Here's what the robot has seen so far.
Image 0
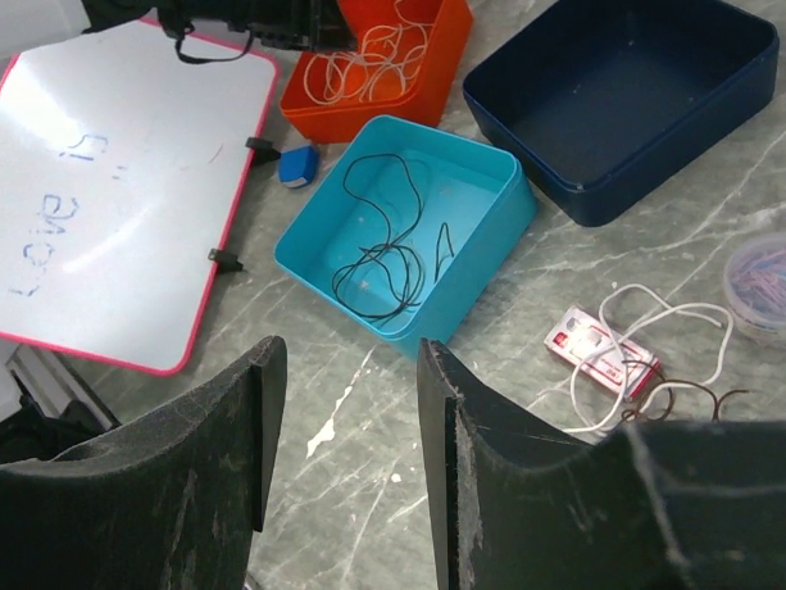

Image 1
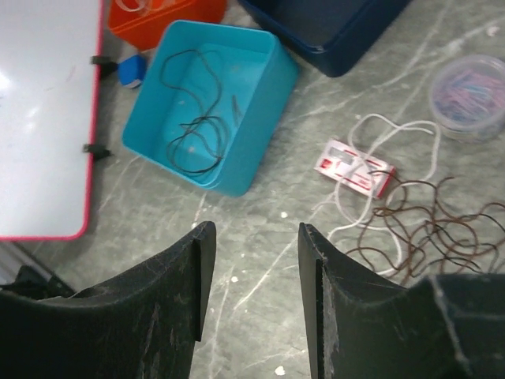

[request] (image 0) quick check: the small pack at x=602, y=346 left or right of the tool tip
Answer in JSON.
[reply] {"result": "right"}
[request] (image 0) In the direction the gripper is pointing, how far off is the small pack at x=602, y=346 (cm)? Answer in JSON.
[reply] {"result_cm": 13.5}
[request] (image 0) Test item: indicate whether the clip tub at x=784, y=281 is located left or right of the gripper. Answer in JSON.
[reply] {"result": "right"}
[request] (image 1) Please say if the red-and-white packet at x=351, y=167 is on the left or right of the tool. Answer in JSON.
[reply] {"result": "right"}
